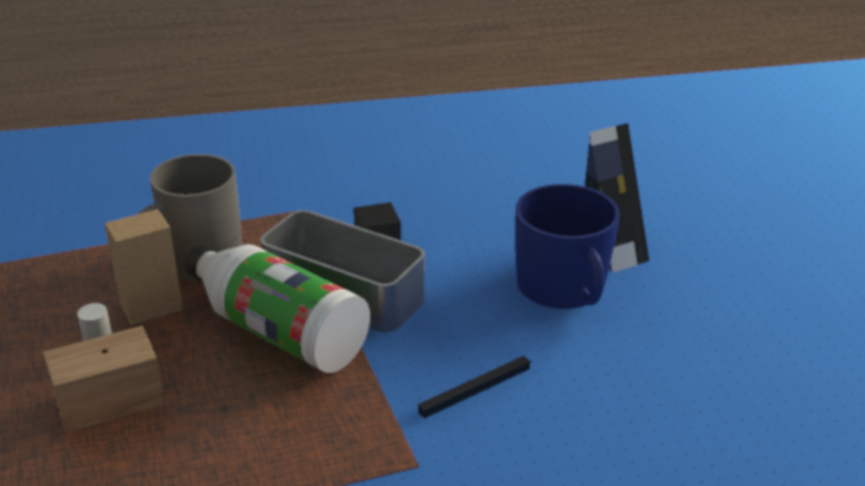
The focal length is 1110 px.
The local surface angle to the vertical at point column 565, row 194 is 2 degrees.
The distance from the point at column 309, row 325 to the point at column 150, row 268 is 166 mm.
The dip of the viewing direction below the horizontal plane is 33 degrees.
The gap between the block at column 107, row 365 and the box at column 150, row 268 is 69 mm.
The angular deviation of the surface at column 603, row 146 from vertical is 26 degrees.
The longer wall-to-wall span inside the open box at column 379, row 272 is 137 mm.
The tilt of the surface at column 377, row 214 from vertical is 90 degrees.
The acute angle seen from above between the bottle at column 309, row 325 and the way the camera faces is 52 degrees.
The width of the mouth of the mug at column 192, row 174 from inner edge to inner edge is 71 mm.
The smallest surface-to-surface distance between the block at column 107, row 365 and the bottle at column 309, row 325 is 71 mm.
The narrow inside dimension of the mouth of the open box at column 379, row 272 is 62 mm.
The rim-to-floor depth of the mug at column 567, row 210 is 75 mm.
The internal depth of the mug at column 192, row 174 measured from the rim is 89 mm.
